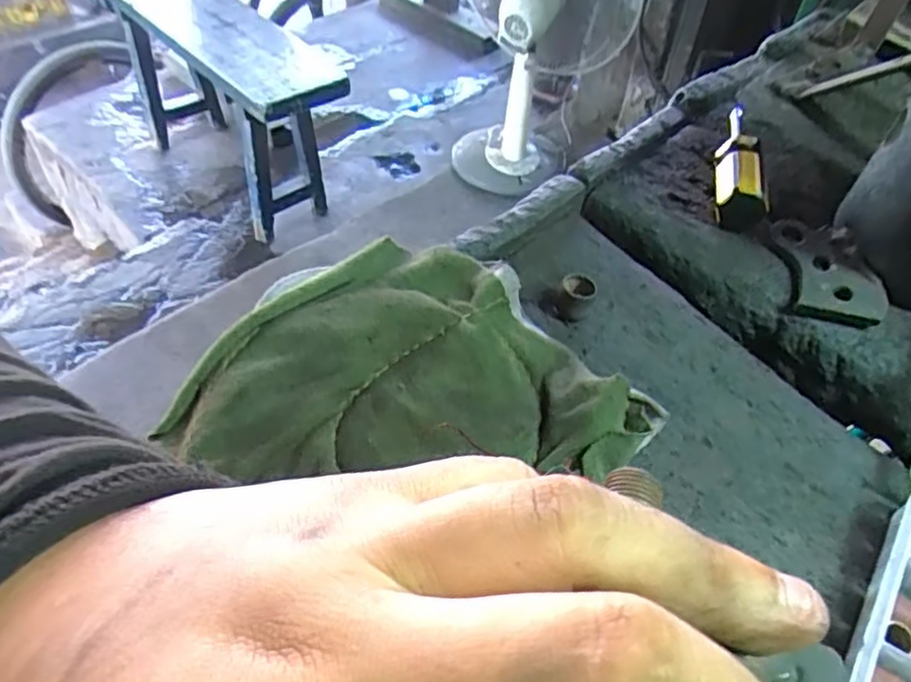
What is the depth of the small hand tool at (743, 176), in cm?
30.9
